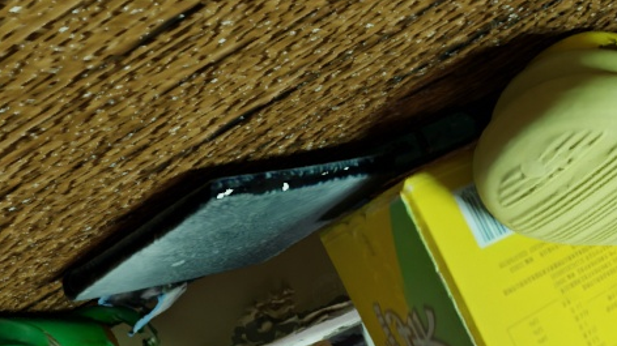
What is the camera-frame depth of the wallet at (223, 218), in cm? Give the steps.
Opposite edges: (73, 269), (360, 191)
Physical span across the line of sight ~ 12.3 cm
Span in the image = sqrt((360 - 73)**2 + (269 - 191)**2) = 297 px
Focal length ~ 1200 px
Distance = focal length * physical span / span in the image = 1200 * 12.3 / 297 = 49.7 cm
